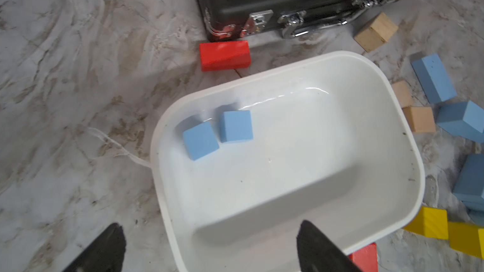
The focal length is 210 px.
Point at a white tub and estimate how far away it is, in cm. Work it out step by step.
Pixel: (403, 144)
Edge pixels: (161, 215), (412, 136)
Span in pixels = √((412 − 161)² + (215 − 136)²) = 263 px
Actual span ≈ 24.6 cm
Distance = focal length × actual span / span in pixels = 210 × 24.6 / 263 = 19.6 cm
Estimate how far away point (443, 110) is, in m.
0.295
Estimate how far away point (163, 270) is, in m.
0.218
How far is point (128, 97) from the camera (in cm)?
24.5
